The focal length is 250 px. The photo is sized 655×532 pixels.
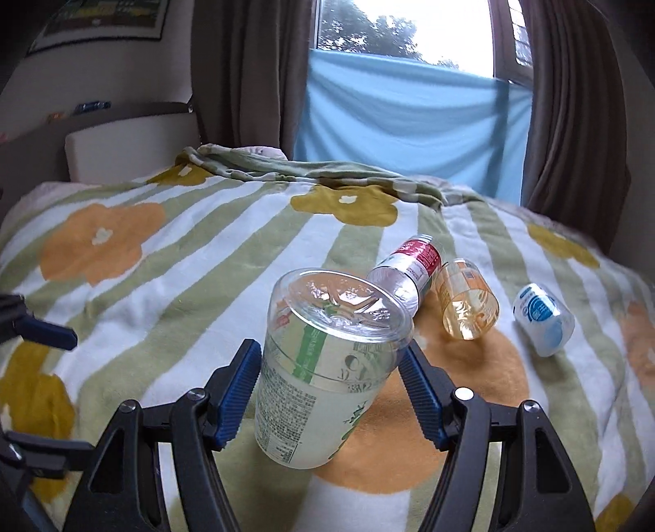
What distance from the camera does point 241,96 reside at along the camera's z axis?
0.82 meters

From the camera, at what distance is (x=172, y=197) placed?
48.9 cm

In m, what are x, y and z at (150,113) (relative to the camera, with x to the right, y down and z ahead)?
(-0.716, -0.667, 0.664)

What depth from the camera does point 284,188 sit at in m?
0.60

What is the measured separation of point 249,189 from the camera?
0.58 metres

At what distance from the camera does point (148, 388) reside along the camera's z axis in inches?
6.16

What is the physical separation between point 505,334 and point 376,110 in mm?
1018

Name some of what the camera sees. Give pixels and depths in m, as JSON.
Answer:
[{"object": "blue sheet", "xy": [409, 122], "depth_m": 0.877}, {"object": "striped flower blanket", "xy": [164, 286], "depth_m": 0.273}]

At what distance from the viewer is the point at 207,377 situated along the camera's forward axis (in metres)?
0.18

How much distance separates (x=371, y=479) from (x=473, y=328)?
0.545 ft

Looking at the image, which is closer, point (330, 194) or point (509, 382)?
point (509, 382)

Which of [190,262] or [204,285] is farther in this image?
[190,262]

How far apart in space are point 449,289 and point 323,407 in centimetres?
18.6

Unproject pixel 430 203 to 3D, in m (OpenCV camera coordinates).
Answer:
(0.248, -0.179, 0.549)

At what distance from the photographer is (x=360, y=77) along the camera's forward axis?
2.683 ft

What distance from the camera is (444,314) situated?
219mm

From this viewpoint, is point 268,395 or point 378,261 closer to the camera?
point 268,395

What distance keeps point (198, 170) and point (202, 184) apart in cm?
11.2
